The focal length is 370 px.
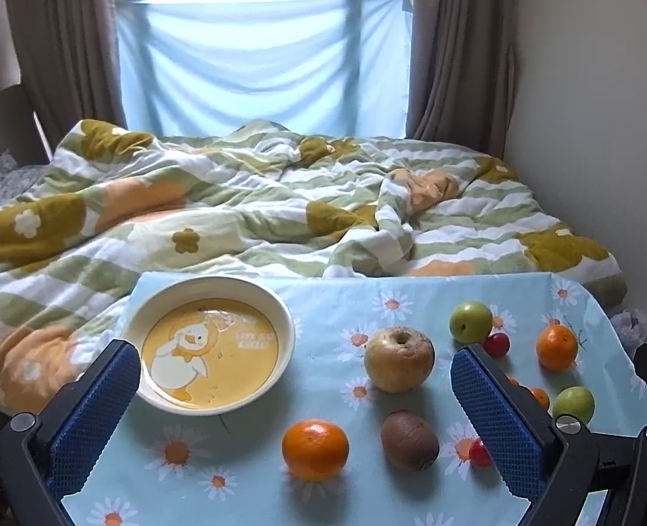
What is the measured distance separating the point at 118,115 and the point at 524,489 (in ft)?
5.801

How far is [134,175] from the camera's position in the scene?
92.9cm

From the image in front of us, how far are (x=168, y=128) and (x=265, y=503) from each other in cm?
166.0

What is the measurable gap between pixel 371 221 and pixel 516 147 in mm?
969

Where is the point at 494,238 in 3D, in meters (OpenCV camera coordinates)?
(0.466, -0.061, 0.917)

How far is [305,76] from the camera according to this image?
1458 mm

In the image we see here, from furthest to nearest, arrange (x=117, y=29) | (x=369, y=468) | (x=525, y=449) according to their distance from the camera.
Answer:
(x=117, y=29), (x=369, y=468), (x=525, y=449)

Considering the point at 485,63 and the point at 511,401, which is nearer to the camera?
the point at 511,401

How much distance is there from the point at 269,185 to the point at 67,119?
1171 mm

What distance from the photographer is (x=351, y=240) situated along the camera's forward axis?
772 millimetres

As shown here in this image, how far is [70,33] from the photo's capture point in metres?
1.078

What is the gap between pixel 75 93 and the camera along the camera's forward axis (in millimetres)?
1229

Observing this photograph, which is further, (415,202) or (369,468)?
(415,202)

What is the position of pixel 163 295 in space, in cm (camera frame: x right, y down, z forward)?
(-20.9, 4.5, 44.9)

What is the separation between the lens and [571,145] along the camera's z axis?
106.3cm

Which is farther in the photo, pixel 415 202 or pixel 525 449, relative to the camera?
pixel 415 202

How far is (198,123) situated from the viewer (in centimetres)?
153.6

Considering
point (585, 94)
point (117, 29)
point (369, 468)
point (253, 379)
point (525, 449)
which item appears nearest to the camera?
point (525, 449)

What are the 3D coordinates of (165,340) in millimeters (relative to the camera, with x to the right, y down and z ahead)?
(-195, 99, 420)

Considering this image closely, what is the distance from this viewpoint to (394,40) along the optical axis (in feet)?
4.515

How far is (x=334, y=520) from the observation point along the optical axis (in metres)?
0.274

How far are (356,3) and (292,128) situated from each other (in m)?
0.646

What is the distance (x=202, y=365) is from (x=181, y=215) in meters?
0.596
